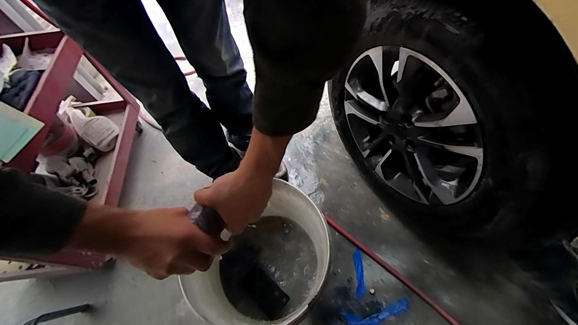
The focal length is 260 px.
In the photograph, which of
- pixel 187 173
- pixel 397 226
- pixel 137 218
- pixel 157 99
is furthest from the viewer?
pixel 187 173

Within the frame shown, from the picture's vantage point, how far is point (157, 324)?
732 millimetres

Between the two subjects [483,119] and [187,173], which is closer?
[483,119]

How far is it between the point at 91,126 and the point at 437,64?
1065 mm

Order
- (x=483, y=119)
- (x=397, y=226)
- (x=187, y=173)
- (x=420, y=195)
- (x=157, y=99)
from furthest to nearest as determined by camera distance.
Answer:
(x=187, y=173) → (x=397, y=226) → (x=420, y=195) → (x=157, y=99) → (x=483, y=119)

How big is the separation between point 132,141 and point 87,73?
0.41m

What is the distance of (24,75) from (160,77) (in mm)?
446

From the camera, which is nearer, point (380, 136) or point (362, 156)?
point (380, 136)

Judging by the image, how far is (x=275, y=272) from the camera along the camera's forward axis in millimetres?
678

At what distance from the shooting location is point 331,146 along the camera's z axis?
1.02 metres

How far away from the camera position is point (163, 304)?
77.5 centimetres

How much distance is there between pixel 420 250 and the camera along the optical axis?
80.4 cm

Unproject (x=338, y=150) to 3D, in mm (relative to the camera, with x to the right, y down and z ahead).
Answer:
(194, -49, 1003)

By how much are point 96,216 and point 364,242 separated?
74.4 centimetres

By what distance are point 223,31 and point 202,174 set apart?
1.887ft

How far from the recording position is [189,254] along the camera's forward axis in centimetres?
32.6

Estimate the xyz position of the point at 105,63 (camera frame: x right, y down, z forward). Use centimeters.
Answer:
(-36.8, -19.7, 51.1)

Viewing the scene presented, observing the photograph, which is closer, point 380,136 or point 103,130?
point 380,136

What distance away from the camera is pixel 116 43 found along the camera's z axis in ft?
1.60

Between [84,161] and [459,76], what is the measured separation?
111.7 cm

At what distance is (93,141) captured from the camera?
90.0 cm

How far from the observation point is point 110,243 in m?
0.33

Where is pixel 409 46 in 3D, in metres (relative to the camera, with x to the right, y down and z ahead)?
(0.240, -0.231, 0.508)
